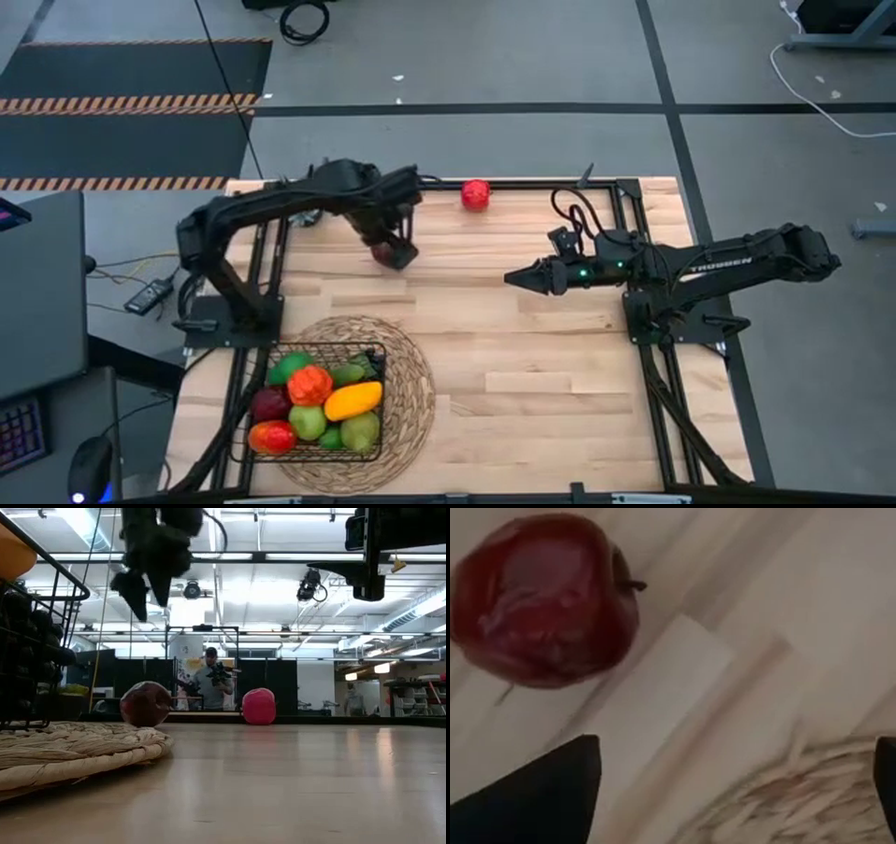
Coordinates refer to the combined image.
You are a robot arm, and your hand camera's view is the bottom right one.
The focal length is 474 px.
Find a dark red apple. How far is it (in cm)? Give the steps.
Pixel: (539, 599)
Opposite edges: (479, 666), (613, 545)
Size in pixels = √((613 - 479)² + (666 - 545)²) = 181 px
Real size ≈ 8.0 cm
Depth = focal length · real size / size in pixels = 474 · 8.0 / 181 = 21.0 cm
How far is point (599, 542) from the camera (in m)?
0.203
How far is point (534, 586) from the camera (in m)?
0.193
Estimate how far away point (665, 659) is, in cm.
28.1
